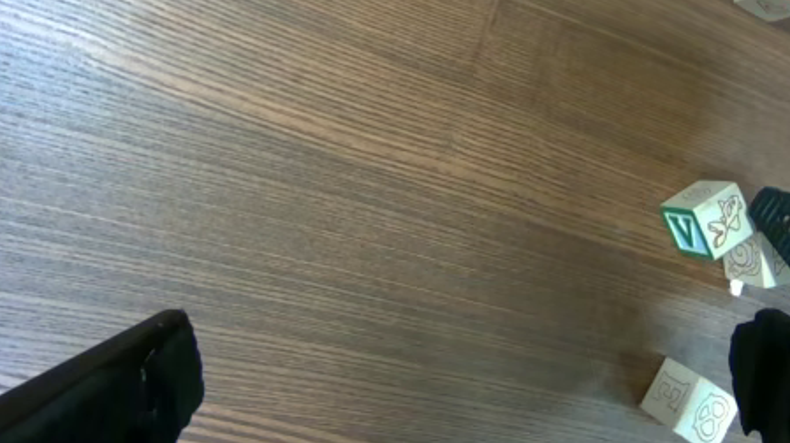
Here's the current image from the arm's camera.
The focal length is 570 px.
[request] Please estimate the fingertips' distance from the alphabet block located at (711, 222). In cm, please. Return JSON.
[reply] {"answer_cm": 22.3}
